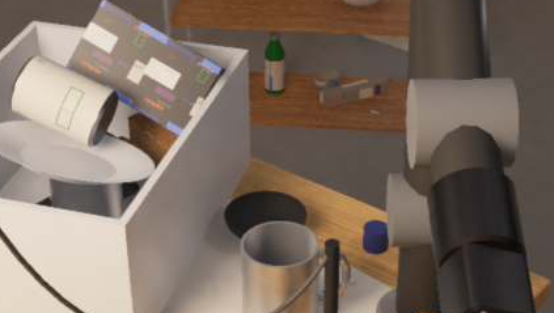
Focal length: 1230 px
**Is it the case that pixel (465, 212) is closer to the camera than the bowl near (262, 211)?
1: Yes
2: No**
1

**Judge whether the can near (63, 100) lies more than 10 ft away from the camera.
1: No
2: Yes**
1

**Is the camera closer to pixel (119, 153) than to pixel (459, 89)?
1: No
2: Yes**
1

